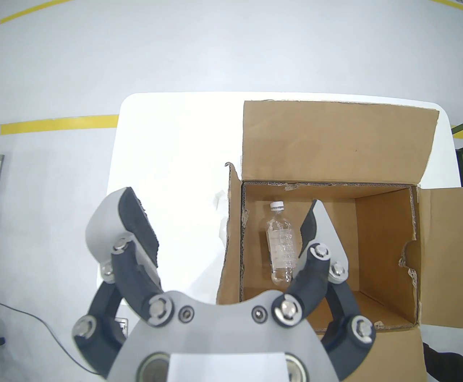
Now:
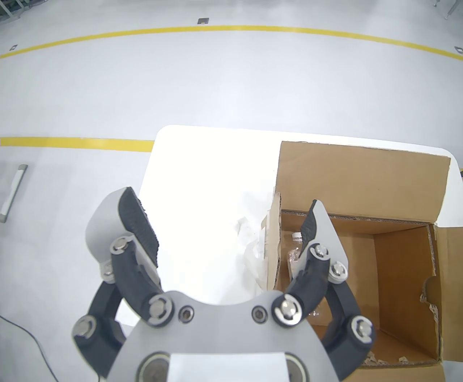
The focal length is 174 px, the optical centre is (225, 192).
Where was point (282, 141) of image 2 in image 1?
[245, 101]
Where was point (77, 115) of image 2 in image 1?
[45, 95]
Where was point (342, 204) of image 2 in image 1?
[315, 170]
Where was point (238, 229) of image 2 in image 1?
[216, 204]
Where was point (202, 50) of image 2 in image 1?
[174, 4]
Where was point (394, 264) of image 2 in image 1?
[374, 228]
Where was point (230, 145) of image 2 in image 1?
[202, 112]
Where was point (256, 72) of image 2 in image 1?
[237, 26]
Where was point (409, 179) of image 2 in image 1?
[391, 137]
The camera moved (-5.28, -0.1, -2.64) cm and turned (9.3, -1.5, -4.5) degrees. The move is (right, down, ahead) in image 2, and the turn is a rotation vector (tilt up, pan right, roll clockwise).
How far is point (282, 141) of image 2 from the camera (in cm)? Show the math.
Same point in image 1: (245, 101)
Lens distortion: small
Without the rotation = (245, 101) rotated by (-9.3, 1.5, 4.5) degrees = (254, 136)
Parallax in x = 254 - 282 = -28 px
Pixels from centre = 254 - 225 = 29 px
Depth = (focal length × move right - pixels from centre × move ahead) / parallax = (174 × (-5.28) - 29 × (-2.64)) / (-28) = (-918.72 - (-76.56)) / (-28) = -842.16 / (-28) = 30.1 cm
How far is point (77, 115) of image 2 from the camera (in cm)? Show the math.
Same point in image 1: (45, 95)
Lens distortion: too large to triangulate
Estimated depth ≈ 140.8 cm
